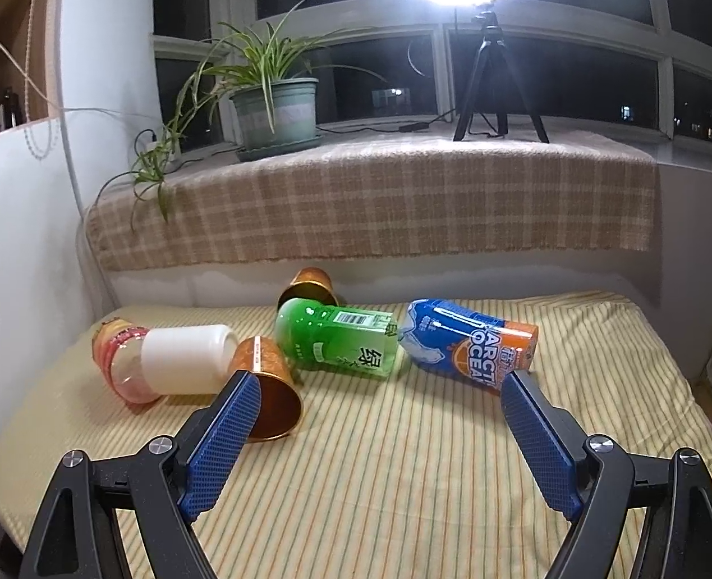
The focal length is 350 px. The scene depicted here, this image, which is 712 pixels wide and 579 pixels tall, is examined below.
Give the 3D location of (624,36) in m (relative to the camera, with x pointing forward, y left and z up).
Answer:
(0.677, -0.926, 0.892)

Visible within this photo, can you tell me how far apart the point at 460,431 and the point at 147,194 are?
52.9 centimetres

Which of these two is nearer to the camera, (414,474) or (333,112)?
(414,474)

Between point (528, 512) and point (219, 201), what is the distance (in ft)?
1.592

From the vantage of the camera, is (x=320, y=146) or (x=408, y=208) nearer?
(x=408, y=208)

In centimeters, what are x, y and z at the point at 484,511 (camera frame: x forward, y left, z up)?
(19.2, -8.6, -15.6)

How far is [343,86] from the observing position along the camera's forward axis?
3.374 ft

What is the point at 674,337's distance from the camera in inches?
16.33

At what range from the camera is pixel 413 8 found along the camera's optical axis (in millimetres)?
800

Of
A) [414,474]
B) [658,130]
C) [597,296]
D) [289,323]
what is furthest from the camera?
[658,130]

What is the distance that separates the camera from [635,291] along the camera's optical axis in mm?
394

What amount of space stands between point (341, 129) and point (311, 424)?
3.335ft

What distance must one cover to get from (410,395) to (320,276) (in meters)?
0.185

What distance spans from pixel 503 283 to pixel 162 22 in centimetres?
107.6

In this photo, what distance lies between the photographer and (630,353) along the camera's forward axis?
27.7cm

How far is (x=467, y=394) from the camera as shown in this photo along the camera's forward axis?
11.58 inches

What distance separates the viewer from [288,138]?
48.8cm

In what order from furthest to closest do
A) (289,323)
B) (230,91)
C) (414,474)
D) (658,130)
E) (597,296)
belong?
(658,130), (230,91), (597,296), (289,323), (414,474)

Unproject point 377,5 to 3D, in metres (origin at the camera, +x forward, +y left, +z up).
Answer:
(0.813, -0.048, 0.887)

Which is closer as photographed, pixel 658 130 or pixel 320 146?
pixel 320 146

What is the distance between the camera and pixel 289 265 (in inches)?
18.54

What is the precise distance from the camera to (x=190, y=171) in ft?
1.747

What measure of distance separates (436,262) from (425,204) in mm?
80
